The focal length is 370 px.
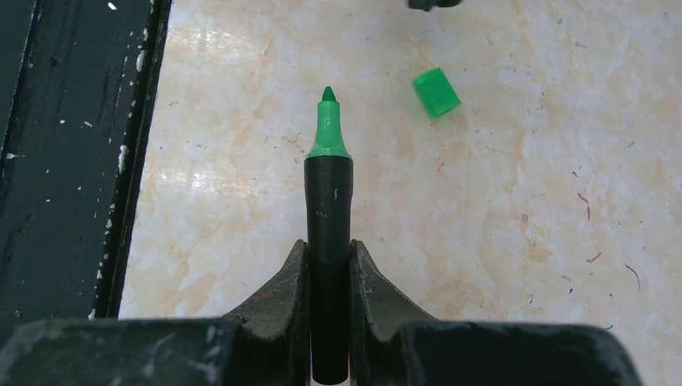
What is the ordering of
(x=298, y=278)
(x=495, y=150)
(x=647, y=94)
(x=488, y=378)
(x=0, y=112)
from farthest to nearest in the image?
(x=647, y=94)
(x=495, y=150)
(x=0, y=112)
(x=298, y=278)
(x=488, y=378)

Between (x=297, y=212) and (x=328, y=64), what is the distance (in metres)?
0.106

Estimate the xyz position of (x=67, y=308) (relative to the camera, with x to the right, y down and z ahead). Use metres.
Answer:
(-0.156, 0.066, 0.209)

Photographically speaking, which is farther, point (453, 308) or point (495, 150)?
point (495, 150)

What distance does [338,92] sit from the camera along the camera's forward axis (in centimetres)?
25.7

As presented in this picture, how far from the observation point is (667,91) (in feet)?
1.015

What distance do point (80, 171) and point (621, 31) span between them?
1.381ft

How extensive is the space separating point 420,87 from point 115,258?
0.225m

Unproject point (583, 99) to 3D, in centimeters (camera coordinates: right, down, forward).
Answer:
(19.5, -7.5, 29.3)

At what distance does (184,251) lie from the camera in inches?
8.89

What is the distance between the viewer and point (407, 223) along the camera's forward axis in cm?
25.3

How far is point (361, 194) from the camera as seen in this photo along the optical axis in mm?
250

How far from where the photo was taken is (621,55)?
0.305 m

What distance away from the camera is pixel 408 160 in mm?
259

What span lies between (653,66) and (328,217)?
352mm

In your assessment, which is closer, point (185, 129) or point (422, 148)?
point (185, 129)

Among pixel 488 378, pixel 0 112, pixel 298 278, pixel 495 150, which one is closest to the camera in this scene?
pixel 488 378

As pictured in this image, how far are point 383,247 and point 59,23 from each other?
247mm

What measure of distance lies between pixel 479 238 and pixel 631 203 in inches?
5.40

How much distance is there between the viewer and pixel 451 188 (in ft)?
0.861

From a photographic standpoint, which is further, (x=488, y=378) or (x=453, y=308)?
(x=453, y=308)

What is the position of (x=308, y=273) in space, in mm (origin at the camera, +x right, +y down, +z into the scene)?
(-10, 25, 115)

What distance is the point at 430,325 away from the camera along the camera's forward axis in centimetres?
3.5
